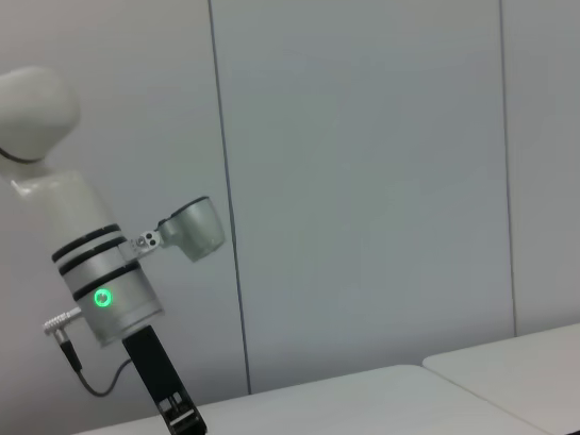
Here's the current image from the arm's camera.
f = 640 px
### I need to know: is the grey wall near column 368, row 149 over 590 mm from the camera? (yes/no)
yes

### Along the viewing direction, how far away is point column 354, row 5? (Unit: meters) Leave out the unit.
0.815

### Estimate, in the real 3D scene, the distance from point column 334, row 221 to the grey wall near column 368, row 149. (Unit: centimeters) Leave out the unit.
10.5

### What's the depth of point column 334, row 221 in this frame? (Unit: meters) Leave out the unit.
0.846

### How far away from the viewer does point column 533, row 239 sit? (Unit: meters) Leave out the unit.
0.919

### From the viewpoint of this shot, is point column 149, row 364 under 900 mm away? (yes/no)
yes

